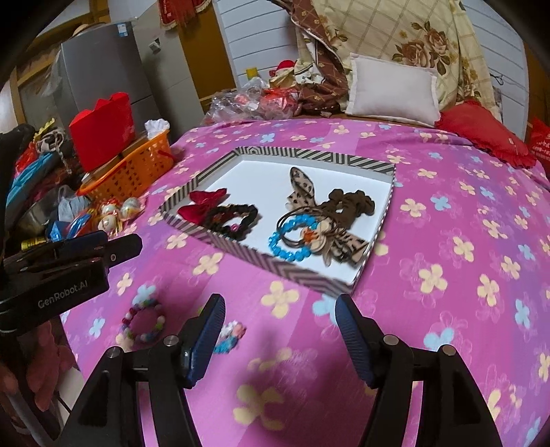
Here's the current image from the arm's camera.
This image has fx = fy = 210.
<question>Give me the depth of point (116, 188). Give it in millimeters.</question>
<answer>410</answer>
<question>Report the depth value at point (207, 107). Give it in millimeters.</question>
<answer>1207</answer>
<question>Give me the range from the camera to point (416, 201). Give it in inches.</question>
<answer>10.5</answer>
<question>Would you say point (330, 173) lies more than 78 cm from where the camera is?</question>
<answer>no</answer>
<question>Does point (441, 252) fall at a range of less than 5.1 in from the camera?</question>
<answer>no</answer>
